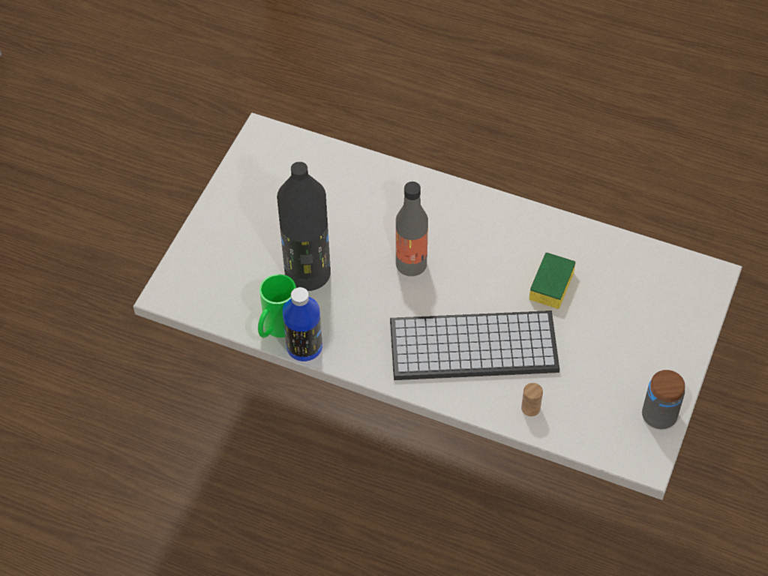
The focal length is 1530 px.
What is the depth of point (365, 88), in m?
4.158
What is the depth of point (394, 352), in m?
2.785
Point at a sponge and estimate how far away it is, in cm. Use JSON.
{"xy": [552, 280], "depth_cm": 284.6}
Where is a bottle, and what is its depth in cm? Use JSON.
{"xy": [302, 326], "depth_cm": 269.7}
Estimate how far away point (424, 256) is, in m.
2.869
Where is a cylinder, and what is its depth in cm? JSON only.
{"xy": [532, 399], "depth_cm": 267.3}
